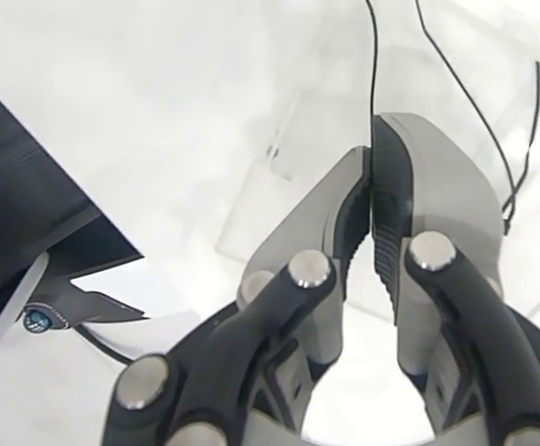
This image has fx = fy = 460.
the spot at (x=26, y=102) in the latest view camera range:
0.180 m
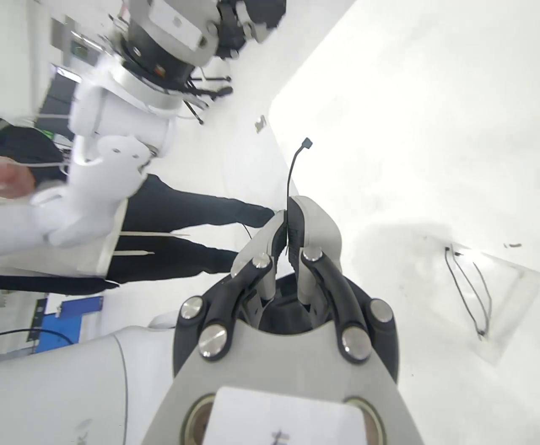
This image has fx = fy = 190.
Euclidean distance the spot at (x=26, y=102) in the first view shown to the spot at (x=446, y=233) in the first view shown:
0.160 m
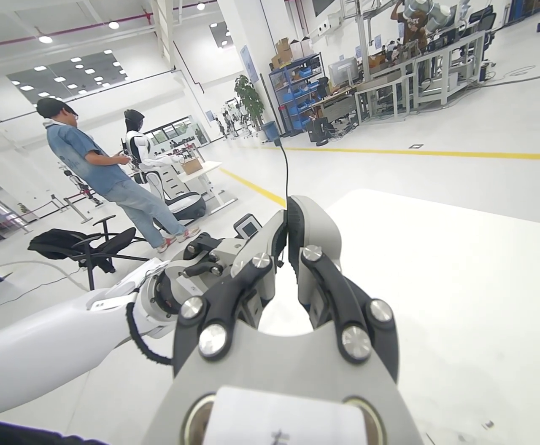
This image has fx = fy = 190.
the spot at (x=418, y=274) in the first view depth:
0.079 m
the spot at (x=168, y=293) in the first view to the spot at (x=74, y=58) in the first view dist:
0.616 m
